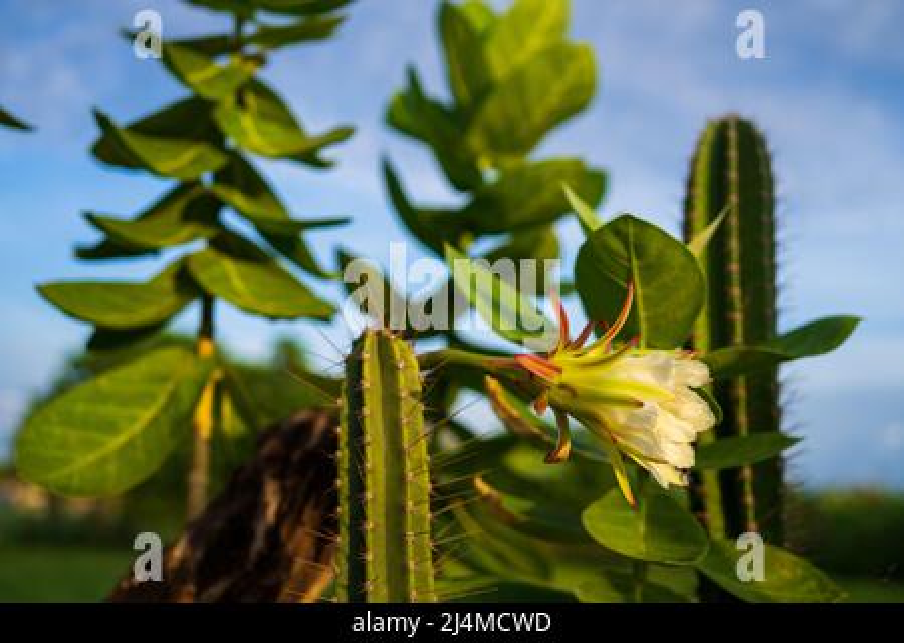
The white cactus flower at 625,400 and the green leaf at 113,424: which one is nearer to the camera?
Answer: The white cactus flower
In this picture, how far from the camera is pixel 455,35, in cm?
Answer: 142.9 centimeters
How much more remote from the camera is pixel 215,521 than pixel 362,376, in cm?
Answer: 28.1 centimeters
Could you check if pixel 698,491 is closer to the camera than 300 centimeters?
Answer: Yes
